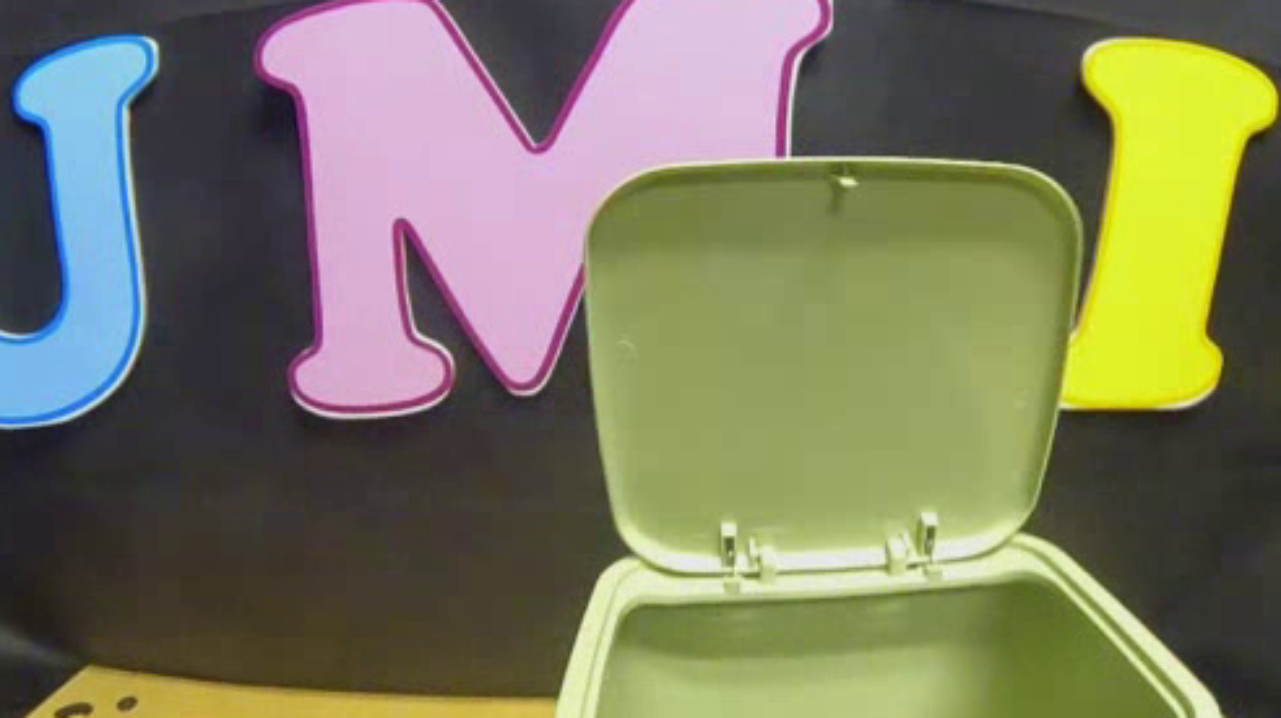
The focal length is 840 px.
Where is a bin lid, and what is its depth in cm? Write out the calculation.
Pixel: (826, 287)
Opposite edges: (589, 364), (1063, 364)
Size in pixels = 1063 − 589 = 474 px
Actual size ≈ 19.9 cm
Depth = focal length × actual size / size in pixels = 840 × 19.9 / 474 = 35.3 cm
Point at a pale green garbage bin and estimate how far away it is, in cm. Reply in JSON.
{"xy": [837, 625], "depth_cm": 35.2}
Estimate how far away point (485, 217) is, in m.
0.47
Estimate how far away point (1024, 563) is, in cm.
34.4
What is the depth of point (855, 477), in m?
0.35
